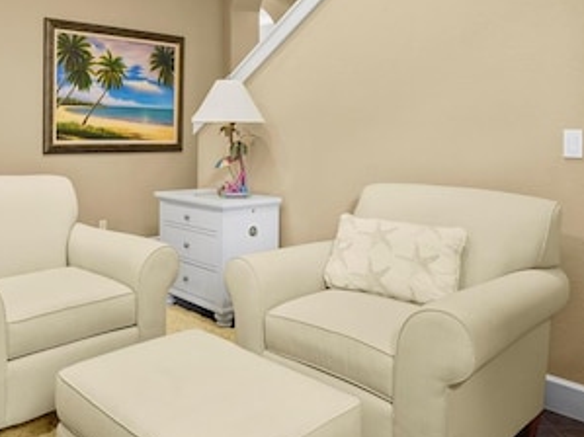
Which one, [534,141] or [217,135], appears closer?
[534,141]

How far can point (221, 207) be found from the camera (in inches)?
130

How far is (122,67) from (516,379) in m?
3.77

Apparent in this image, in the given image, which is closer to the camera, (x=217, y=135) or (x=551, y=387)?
(x=551, y=387)

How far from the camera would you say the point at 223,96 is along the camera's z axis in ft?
11.3

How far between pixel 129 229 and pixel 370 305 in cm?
310

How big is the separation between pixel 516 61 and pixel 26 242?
8.03ft

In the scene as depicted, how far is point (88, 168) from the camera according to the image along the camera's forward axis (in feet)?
14.9

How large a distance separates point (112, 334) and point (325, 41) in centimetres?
198

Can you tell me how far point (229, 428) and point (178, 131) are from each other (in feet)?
13.4

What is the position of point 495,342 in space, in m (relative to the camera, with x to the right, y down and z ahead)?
(0.59, 0.35, 1.84)

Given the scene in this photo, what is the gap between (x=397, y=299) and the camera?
7.97ft

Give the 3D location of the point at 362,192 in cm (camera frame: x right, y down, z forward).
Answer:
(36, -15, 310)

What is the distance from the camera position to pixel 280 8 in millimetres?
7543

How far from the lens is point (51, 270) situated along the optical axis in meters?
2.72

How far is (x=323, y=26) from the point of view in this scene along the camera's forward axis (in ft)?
10.7

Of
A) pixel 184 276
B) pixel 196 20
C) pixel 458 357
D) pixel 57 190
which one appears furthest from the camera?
pixel 196 20

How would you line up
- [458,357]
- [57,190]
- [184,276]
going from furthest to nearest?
[184,276]
[57,190]
[458,357]

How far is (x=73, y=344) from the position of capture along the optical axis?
2.27 metres

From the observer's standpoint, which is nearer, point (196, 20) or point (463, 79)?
point (463, 79)

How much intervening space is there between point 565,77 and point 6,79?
3.57 m

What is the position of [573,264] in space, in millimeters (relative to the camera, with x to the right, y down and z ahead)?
(1158, 171, 2605)

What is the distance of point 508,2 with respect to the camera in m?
2.60
